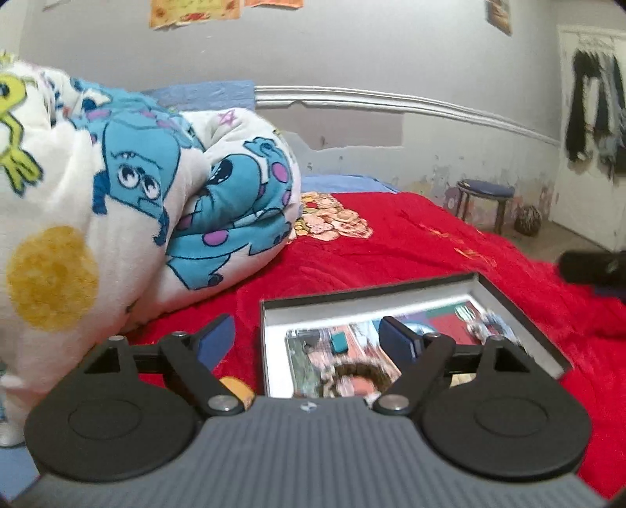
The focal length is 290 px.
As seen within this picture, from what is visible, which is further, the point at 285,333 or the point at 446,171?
the point at 446,171

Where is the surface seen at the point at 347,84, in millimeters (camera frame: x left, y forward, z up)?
(-172, 1156, 739)

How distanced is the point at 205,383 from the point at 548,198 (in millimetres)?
3169

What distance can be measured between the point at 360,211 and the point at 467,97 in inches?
52.20

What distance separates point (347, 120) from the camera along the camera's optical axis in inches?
48.32

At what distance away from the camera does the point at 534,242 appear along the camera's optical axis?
1.739 meters

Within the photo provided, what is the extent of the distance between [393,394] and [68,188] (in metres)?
0.258

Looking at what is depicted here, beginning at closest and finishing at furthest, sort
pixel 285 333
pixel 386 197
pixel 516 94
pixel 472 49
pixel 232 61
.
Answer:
pixel 285 333, pixel 386 197, pixel 232 61, pixel 472 49, pixel 516 94

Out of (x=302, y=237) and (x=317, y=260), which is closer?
(x=317, y=260)

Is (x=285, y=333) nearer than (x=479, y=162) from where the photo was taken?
Yes

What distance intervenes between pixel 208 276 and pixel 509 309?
0.418m

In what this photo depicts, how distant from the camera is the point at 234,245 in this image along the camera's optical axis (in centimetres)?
40.7

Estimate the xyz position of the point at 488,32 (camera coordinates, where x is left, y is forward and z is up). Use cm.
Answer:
(-117.7, 123.2, 141.7)

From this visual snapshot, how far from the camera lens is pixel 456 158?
4.975 feet

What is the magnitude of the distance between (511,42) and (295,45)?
1.661 m

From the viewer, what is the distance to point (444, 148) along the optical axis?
4.788 ft

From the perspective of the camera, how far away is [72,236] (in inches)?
6.90

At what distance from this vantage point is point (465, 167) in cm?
156.7

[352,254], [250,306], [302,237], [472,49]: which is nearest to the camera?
[250,306]

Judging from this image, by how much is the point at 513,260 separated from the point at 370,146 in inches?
38.42

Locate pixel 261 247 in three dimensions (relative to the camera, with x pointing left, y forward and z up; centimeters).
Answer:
(7.2, 43.1, 0.2)

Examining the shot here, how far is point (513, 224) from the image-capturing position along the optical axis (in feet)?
6.474

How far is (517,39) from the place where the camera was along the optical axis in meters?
1.309
